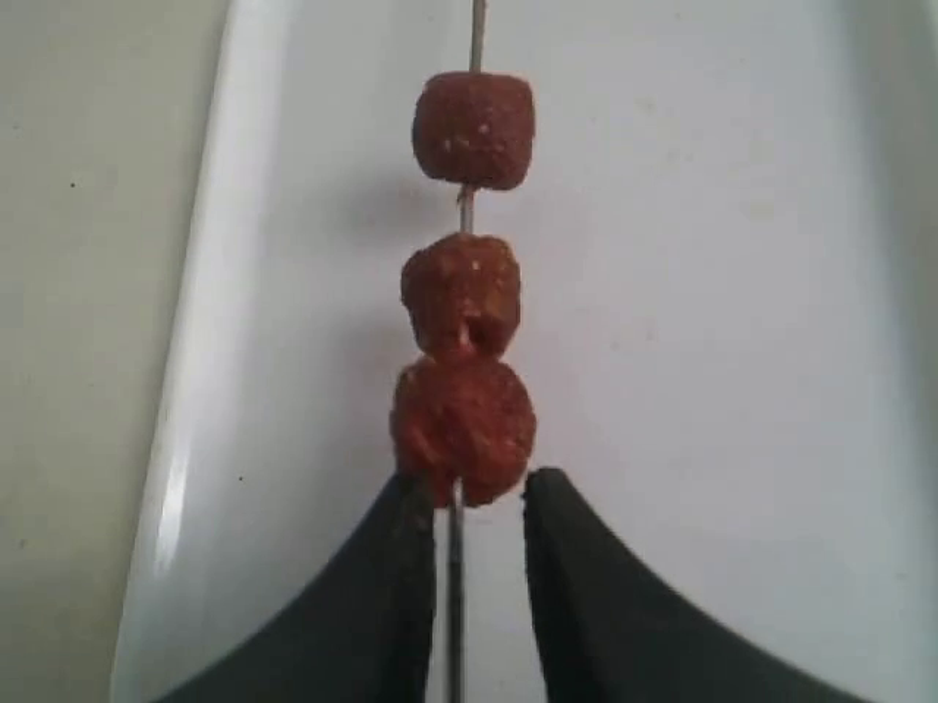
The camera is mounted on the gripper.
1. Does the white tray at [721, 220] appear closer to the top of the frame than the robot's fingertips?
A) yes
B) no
A) yes
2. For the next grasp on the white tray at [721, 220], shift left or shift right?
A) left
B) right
B) right
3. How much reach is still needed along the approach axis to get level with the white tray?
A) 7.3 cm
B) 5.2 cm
B) 5.2 cm
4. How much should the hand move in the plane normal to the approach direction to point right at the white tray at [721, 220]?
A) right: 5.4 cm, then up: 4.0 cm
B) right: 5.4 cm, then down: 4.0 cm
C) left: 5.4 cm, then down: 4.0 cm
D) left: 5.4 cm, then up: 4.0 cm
A) right: 5.4 cm, then up: 4.0 cm
